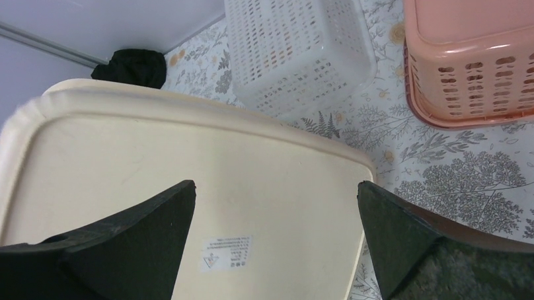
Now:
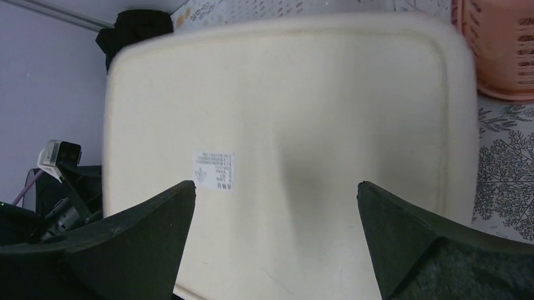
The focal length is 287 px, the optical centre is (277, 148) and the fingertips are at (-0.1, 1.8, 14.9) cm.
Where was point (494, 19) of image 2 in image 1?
[424, 67]
